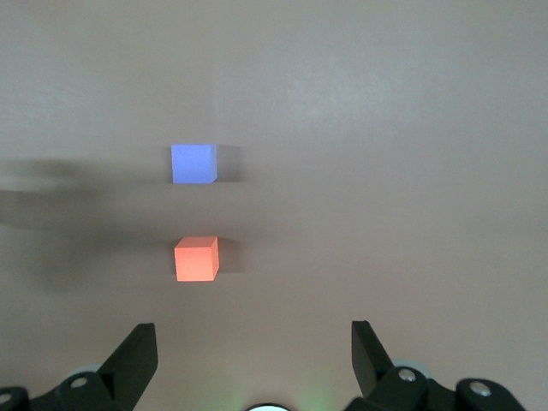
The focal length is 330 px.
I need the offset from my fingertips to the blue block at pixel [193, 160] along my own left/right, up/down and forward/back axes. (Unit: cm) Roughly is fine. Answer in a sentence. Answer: 11 centimeters to the left, 9 centimeters up and 36 centimeters forward to get there.
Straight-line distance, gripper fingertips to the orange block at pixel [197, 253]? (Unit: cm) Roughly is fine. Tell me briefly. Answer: About 40 centimeters straight-line.
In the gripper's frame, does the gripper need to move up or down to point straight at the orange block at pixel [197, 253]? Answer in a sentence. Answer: For pointing at the orange block at pixel [197, 253], the required vertical shift in the gripper's frame is down.
